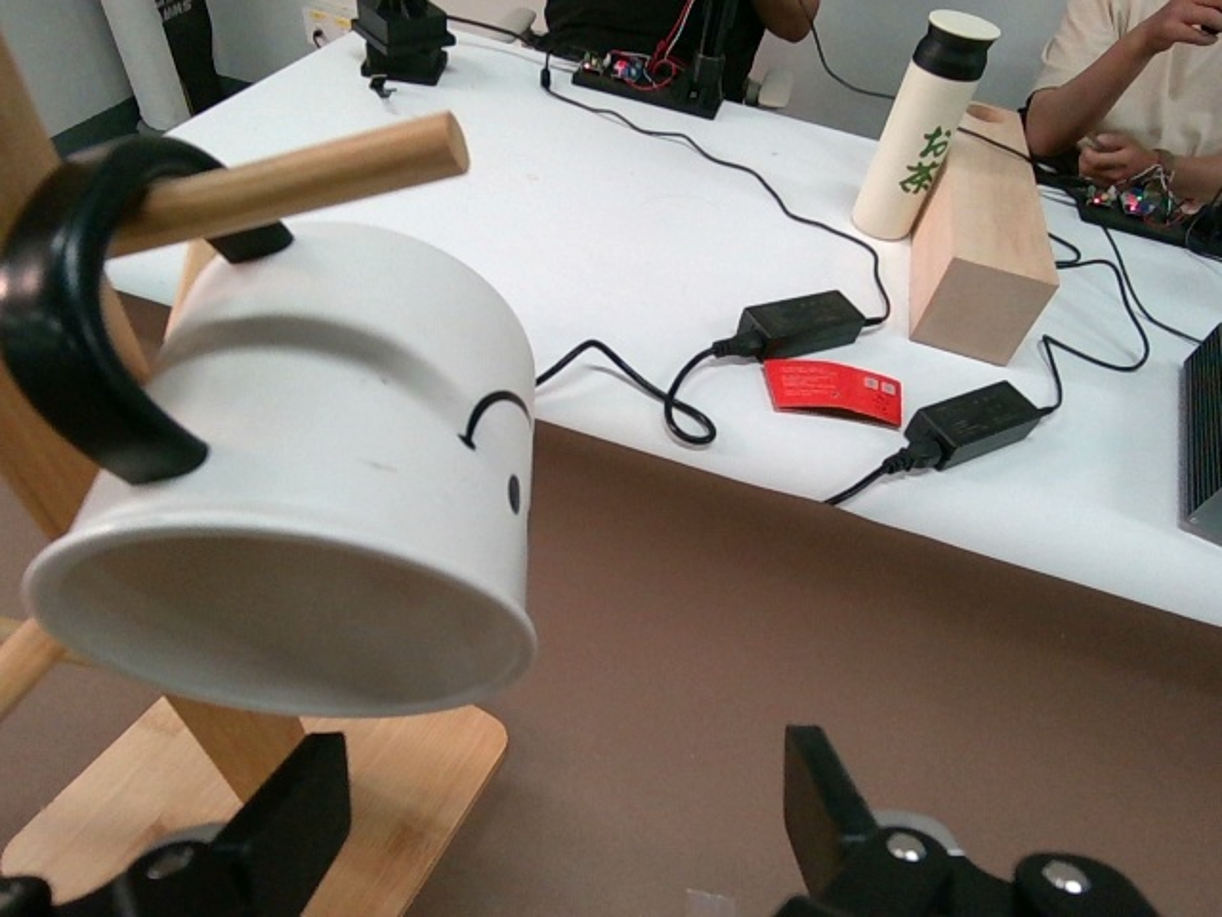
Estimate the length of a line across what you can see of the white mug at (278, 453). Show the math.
Physical span ≈ 11.0 cm
Opposite edges: (278, 253), (278, 711)
Span in the image = 711 − 253 = 458 px
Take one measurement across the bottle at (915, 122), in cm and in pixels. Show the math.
Physical span ≈ 6.7 cm
Opposite edges: (890, 112), (952, 138)
Span in the image = √((952 − 890)² + (138 − 112)²) = 67 px
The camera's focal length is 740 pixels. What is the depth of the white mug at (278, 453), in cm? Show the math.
Distance from the camera = focal length × physical span / span in the image = 740 × 11.0 / 458 = 17.8 cm
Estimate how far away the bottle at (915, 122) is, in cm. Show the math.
Distance from the camera = focal length × physical span / span in the image = 740 × 6.7 / 67 = 74.0 cm
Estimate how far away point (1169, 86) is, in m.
1.26
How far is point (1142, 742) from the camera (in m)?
0.44
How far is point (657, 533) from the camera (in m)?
0.49
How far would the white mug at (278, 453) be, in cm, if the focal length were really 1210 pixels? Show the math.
Distance from the camera = focal length × physical span / span in the image = 1210 × 11.0 / 458 = 29.1 cm
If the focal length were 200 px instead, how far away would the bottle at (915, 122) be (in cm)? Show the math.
Distance from the camera = focal length × physical span / span in the image = 200 × 6.7 / 67 = 20.0 cm
